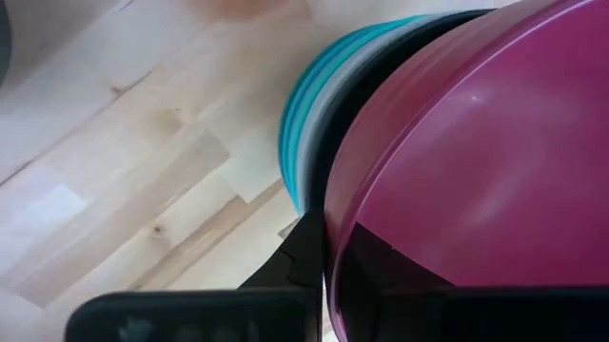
How far does the camera sit from the spot at pixel (x=198, y=144)?
Options: 10.0 inches | 6.8 inches
10.0 inches

Could you work out the distance between the spot at pixel (x=537, y=266) and the spot at pixel (x=564, y=142)?
Options: 1.4 inches | 2.3 inches
2.3 inches

Checking: how far is the spot at pixel (x=68, y=262) from my camera right now?
Options: 2.2 inches | 4.8 inches | 10.3 inches
10.3 inches

Find the distance between the spot at pixel (x=105, y=257) and the camera.
Options: 5.0 inches | 10.5 inches
10.5 inches

How far does the spot at pixel (x=141, y=283) lie from the point of view of this shot?
Options: 11.2 inches | 7.4 inches
11.2 inches

Find the distance between the spot at pixel (x=564, y=142) and the camera.
Options: 8.5 inches | 5.1 inches | 3.1 inches
5.1 inches

Camera distance of the spot at pixel (x=537, y=266)?
Options: 5.6 inches | 3.5 inches
5.6 inches

